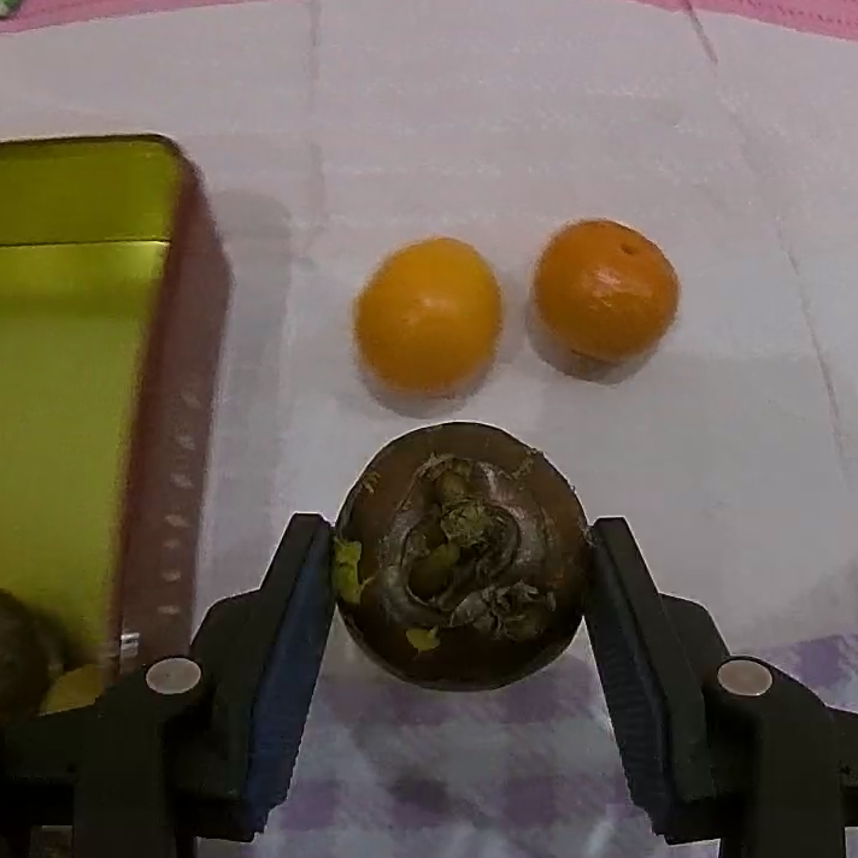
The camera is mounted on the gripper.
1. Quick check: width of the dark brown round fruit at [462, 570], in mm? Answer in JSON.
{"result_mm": 38}
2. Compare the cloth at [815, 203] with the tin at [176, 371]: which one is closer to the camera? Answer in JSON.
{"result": "tin"}
